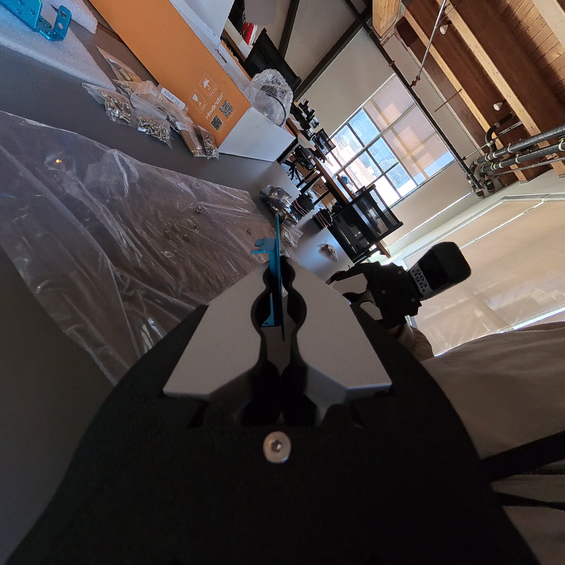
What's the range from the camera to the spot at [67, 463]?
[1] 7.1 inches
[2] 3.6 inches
2
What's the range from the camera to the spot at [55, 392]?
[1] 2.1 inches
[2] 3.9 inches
2
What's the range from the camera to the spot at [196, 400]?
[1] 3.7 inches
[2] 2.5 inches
2
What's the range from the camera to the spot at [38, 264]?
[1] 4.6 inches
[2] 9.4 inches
1
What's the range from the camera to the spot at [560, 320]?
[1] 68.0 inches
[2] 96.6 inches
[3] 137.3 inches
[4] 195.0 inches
1
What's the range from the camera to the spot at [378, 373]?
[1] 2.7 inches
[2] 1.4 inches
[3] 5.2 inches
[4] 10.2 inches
1
